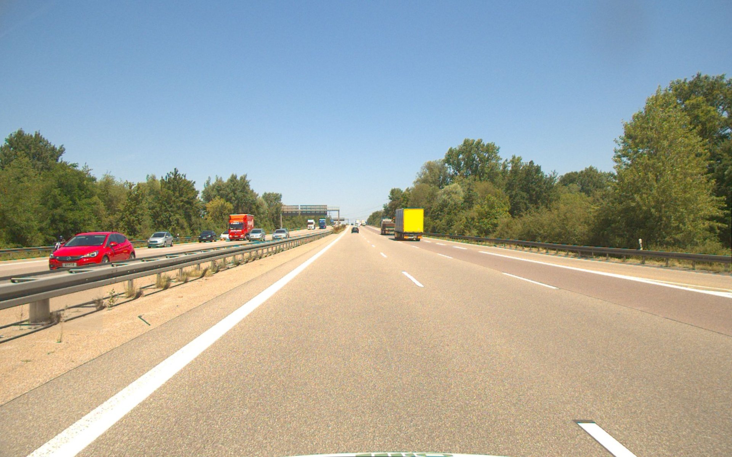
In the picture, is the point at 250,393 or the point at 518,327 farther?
the point at 518,327

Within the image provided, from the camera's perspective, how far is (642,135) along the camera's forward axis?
39.7 m

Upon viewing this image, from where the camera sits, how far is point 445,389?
19.5 ft

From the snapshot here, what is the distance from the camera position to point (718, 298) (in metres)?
14.8

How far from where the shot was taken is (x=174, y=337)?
28.4ft

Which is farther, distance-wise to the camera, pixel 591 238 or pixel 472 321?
pixel 591 238

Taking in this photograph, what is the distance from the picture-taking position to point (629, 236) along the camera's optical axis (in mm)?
38599

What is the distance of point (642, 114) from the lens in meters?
40.0

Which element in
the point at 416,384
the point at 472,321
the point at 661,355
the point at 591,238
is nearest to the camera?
the point at 416,384

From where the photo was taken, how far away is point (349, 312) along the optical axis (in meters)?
11.4

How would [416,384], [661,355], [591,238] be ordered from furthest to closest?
[591,238] → [661,355] → [416,384]

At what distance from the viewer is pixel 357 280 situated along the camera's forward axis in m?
18.5

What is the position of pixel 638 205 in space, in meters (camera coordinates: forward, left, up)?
(39.83, -17.23, 1.22)

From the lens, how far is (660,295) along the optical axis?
15.1m

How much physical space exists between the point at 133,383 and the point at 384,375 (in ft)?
8.29

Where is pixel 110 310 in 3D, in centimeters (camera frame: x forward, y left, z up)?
(1148, 487, -153)

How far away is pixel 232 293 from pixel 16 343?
6.39 meters

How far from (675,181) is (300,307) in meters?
34.8

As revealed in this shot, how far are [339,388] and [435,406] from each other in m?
1.04

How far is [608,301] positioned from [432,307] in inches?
171

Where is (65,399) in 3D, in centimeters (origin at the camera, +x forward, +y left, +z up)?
(549, 274, -149)

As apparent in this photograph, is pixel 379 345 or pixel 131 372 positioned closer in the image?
pixel 131 372

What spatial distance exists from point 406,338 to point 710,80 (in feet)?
277
